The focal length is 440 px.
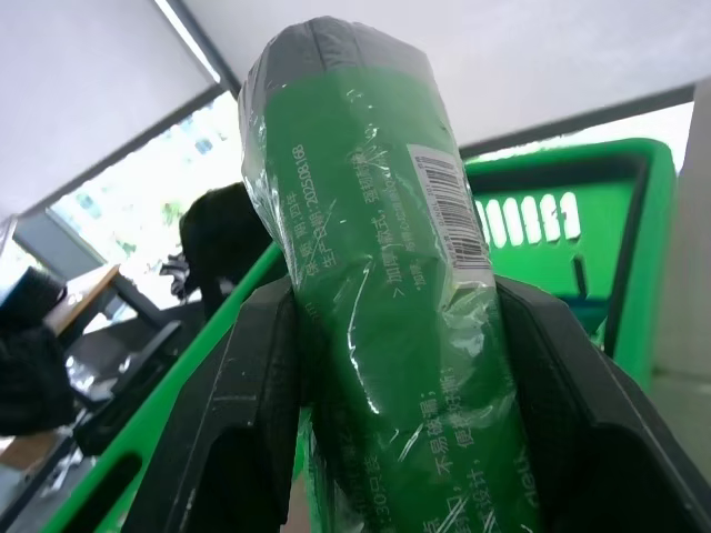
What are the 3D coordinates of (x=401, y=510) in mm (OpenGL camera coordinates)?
(7, -38, -67)

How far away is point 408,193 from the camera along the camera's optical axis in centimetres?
8.3

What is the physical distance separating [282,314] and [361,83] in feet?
0.17

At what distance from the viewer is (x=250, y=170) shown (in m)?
0.10

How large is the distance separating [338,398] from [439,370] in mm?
18

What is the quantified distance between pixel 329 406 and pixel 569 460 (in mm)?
38

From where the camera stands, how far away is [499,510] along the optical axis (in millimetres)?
67

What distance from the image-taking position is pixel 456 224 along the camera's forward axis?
84 mm

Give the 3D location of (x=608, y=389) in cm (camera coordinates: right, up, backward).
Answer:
(3.6, -1.7, -6.1)

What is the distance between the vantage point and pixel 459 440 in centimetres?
6.8

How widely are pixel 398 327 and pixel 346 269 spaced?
0.046ft

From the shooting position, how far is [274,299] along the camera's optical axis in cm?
8.4

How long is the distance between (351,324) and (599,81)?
69.4 centimetres

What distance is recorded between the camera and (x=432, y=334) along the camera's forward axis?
7.3cm

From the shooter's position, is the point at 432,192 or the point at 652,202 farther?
the point at 652,202

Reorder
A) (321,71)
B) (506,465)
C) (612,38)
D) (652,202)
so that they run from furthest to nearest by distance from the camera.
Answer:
1. (612,38)
2. (652,202)
3. (321,71)
4. (506,465)

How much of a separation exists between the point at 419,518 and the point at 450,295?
0.04m

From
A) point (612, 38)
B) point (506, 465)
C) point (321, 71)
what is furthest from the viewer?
point (612, 38)

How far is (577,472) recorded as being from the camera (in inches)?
2.41

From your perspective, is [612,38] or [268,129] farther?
[612,38]

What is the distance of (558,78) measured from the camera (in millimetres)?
627

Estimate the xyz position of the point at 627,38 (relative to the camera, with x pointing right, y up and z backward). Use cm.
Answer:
(34.5, 29.3, -55.0)

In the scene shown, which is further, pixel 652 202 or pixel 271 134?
pixel 652 202
